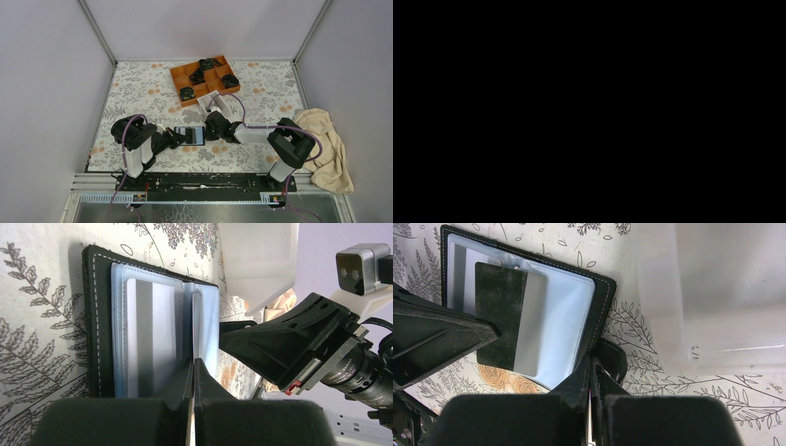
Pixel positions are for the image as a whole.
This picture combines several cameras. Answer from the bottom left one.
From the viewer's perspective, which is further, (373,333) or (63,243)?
(373,333)

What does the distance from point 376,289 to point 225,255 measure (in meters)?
0.151

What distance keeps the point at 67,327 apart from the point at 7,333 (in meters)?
0.019

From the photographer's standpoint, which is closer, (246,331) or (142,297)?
(142,297)

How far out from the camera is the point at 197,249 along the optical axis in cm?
17.5

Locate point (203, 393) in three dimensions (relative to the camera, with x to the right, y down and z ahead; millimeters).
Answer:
(2, 23, 82)

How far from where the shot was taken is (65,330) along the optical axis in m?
0.077

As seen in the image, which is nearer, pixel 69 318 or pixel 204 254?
pixel 69 318

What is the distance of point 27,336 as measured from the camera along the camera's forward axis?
0.066 meters

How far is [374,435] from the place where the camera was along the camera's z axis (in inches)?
15.17

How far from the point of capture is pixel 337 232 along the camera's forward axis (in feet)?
2.118

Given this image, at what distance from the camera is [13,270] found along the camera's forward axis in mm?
62

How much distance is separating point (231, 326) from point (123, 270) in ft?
0.513

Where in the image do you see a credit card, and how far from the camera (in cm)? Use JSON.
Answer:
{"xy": [196, 326], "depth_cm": 16.3}

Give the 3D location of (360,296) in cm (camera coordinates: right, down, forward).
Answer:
(16.1, -3.9, 19.4)

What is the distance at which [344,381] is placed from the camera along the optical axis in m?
0.207

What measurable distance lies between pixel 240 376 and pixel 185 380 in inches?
11.72

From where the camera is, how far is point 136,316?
9.9cm
